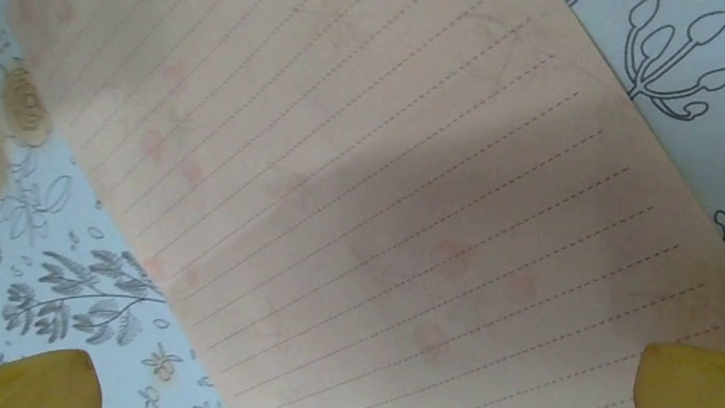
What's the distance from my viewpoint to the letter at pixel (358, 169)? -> 12.3 cm
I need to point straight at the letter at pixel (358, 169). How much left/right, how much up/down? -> 0.2 cm left / 1.9 cm up
